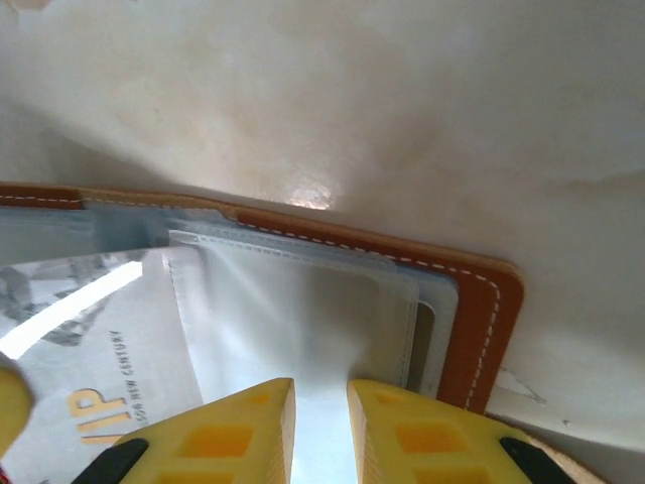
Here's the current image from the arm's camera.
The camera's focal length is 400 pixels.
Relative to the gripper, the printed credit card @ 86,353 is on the left.
